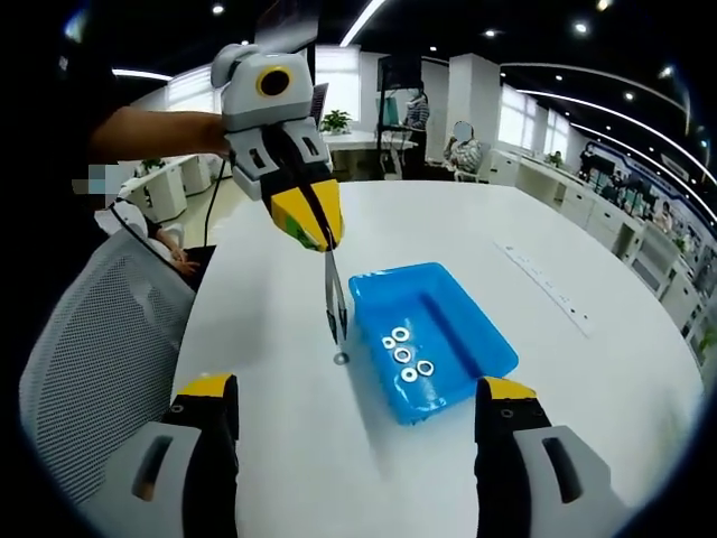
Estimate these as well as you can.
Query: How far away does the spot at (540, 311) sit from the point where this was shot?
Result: 29.1 cm
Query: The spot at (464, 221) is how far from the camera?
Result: 53.7 cm
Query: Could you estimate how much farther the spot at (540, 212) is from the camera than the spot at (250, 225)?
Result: 18.4 cm
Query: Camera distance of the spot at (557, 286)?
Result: 33.8 cm
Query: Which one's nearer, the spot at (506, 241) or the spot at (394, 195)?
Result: the spot at (506, 241)
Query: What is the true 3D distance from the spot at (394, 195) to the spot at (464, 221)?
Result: 22.3 cm
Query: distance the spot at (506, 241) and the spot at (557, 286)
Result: 16.5 cm
